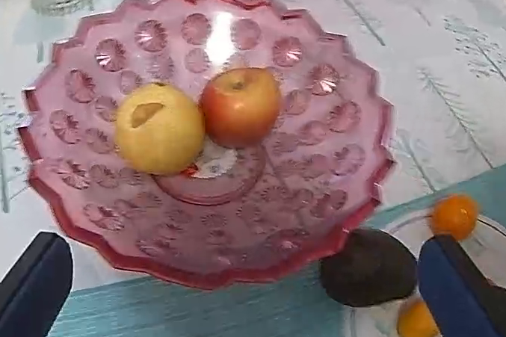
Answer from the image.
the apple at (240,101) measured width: 62 mm
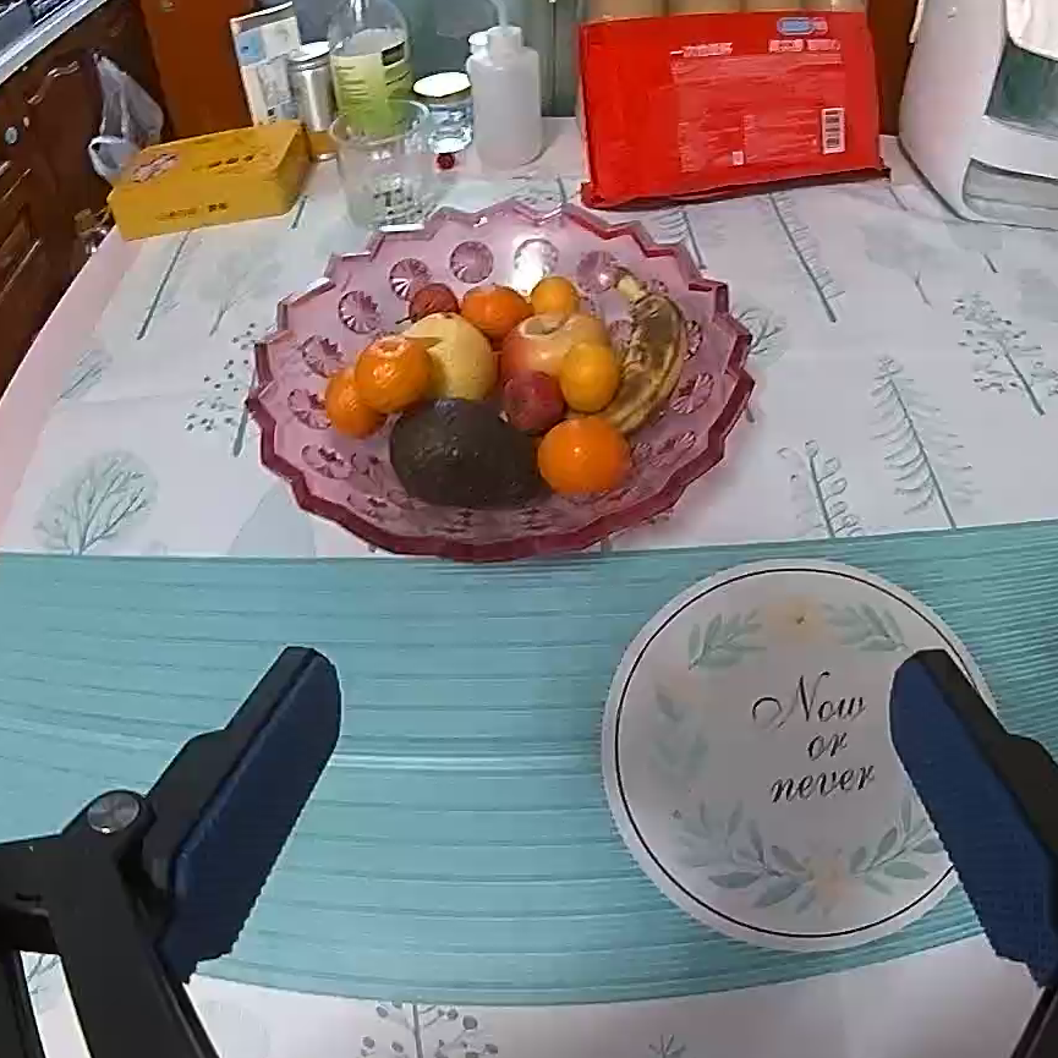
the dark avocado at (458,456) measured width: 74 mm
